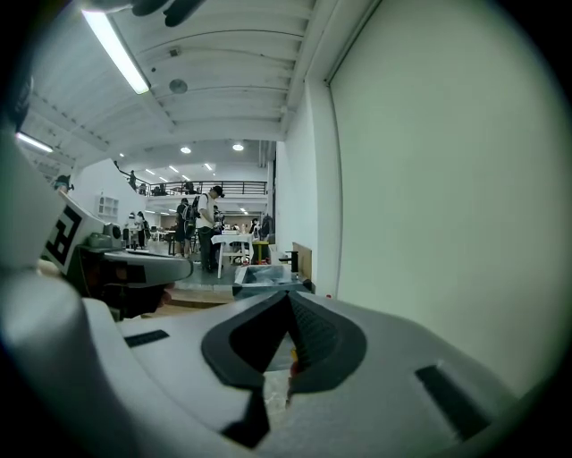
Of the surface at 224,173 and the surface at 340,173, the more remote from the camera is the surface at 224,173.
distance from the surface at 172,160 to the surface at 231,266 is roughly 16.6 ft
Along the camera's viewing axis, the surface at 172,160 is 13.8 ft out.
